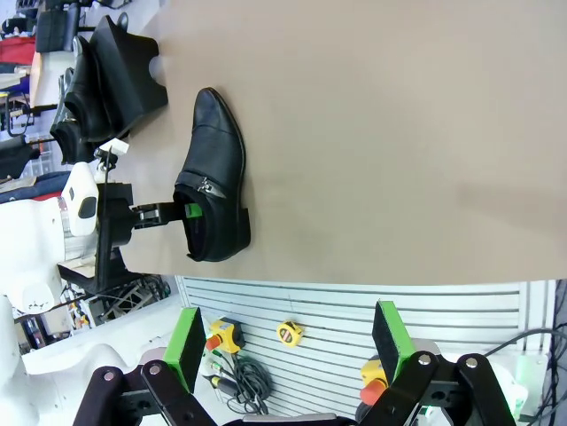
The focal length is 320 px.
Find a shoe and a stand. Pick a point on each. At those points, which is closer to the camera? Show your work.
Shoe: at (214, 177), depth ~ 46.7 cm
Stand: at (124, 67), depth ~ 53.2 cm
Compare the depths: 46.7 < 53.2
Answer: shoe
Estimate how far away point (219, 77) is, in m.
0.490
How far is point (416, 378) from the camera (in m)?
0.086
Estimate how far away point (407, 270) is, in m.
0.364
